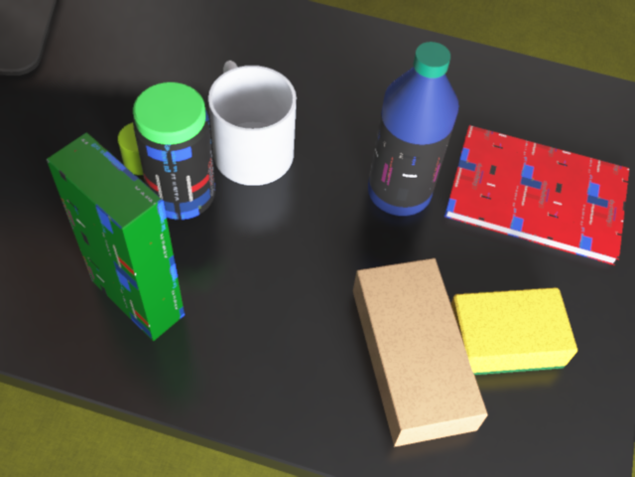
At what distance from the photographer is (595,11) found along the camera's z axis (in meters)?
2.057

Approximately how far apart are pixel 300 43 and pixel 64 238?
36.6 centimetres

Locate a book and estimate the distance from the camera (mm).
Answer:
(540,195), 835 mm

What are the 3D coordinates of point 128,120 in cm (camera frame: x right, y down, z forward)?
(-20.8, -12.9, 87.2)

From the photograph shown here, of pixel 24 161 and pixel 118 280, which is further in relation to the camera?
pixel 24 161

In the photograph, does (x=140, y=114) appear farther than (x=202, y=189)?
No

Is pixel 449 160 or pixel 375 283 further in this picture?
pixel 449 160

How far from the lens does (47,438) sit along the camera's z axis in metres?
1.384

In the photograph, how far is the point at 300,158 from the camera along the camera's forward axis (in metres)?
0.857

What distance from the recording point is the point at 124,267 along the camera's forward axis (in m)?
0.639

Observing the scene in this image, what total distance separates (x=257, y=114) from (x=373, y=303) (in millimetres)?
269

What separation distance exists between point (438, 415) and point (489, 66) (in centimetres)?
46.5

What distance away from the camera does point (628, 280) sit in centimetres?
79.8

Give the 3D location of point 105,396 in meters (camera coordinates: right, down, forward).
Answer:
(-0.188, 0.140, 0.703)

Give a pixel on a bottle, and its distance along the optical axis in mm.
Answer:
(413, 133), 715 mm

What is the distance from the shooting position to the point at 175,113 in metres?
0.705

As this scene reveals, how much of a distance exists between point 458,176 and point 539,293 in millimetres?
166

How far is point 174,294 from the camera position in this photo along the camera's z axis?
27.74 inches

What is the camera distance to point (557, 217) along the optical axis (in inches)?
32.31
